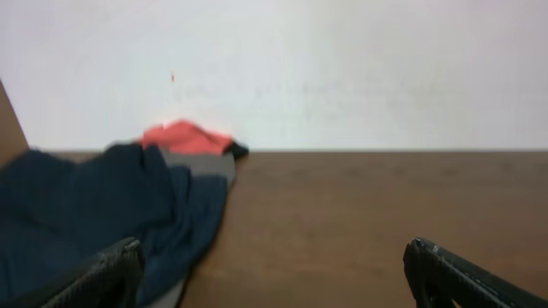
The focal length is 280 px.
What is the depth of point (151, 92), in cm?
58.0
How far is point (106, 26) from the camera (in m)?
0.525
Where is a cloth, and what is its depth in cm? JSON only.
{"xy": [180, 136], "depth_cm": 57.4}
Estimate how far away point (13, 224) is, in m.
0.333
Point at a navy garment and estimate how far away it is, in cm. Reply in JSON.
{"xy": [77, 205], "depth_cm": 37.2}
